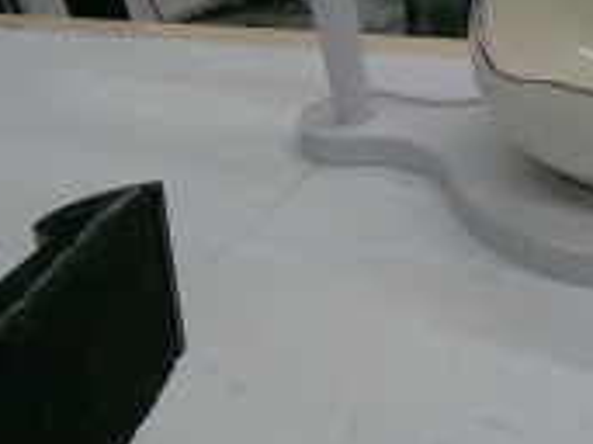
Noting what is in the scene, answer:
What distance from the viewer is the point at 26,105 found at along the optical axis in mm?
520

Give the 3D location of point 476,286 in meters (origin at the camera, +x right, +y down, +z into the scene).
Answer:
(0.067, 0.024, 0.274)

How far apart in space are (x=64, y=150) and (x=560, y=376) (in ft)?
1.033

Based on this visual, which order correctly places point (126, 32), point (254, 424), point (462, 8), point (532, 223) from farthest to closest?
point (462, 8) → point (126, 32) → point (532, 223) → point (254, 424)

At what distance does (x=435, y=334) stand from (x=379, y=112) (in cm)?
15.6

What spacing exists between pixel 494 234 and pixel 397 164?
0.276ft

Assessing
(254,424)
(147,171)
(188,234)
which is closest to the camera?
(254,424)

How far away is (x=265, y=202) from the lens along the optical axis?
1.173 feet

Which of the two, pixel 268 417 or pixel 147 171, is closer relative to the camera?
pixel 268 417

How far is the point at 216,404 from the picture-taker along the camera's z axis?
255mm

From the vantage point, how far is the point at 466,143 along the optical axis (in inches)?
13.23

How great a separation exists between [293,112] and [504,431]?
26.0 cm

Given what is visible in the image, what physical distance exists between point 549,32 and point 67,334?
10.80 inches

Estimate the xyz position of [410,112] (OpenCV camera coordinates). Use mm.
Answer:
(58, -55, 375)

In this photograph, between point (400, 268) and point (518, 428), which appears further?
point (400, 268)

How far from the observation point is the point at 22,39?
0.657 m

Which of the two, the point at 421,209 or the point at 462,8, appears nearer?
the point at 421,209

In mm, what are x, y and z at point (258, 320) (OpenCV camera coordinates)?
(-12, 36, 286)

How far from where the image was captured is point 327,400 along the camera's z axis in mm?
245

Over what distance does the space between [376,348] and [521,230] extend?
0.231ft

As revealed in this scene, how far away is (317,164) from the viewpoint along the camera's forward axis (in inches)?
14.87

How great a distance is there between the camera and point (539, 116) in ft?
0.827

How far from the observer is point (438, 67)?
1.498 feet
